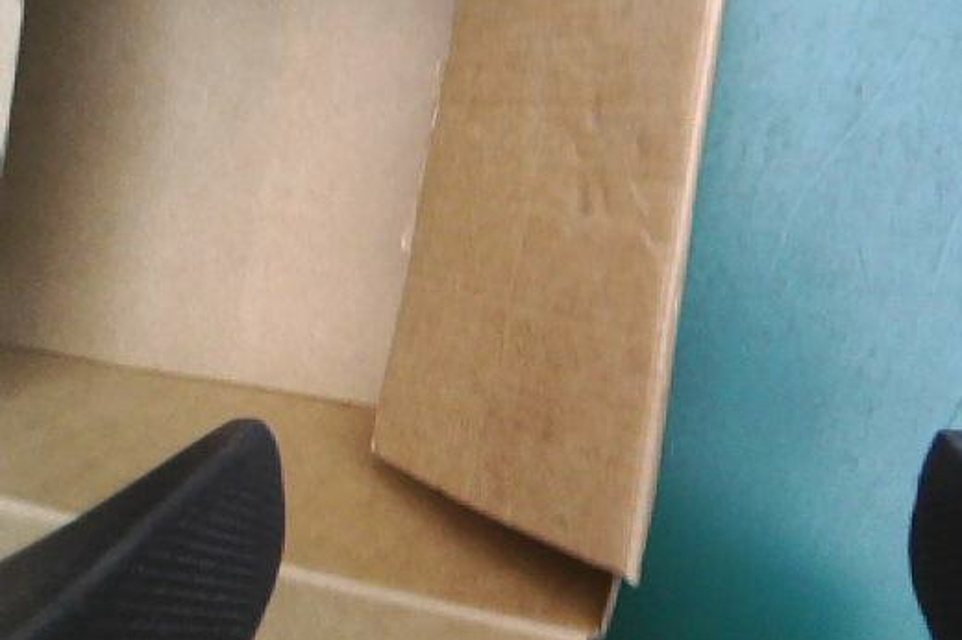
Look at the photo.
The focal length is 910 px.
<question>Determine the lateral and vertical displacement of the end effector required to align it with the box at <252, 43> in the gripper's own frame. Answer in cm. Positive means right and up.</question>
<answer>(-11.8, 2.8)</answer>
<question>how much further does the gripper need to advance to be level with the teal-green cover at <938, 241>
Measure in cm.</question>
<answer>16.8</answer>
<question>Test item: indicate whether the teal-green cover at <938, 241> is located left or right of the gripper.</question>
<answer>right</answer>
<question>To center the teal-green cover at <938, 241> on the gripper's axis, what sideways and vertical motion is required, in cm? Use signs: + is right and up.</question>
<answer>(10.8, -2.6)</answer>
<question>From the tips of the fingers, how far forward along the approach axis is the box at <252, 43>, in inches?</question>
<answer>8.6</answer>
